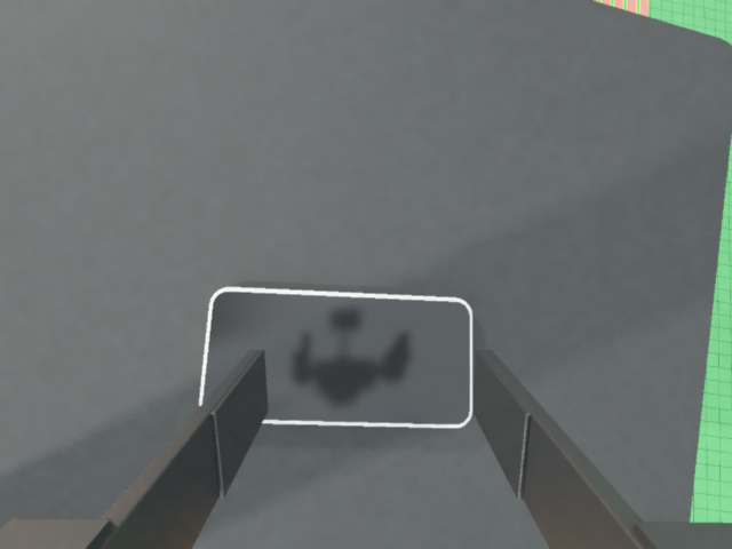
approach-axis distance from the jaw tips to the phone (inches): 2.4
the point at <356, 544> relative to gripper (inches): 0.3 to the left, 4.5 down, 1.5 forward
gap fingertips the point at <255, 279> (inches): 4.1
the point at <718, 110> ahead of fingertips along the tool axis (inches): 5.3
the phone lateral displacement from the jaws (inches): 0.5 to the left
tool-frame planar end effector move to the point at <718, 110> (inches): 9.2 to the right, 4.8 up
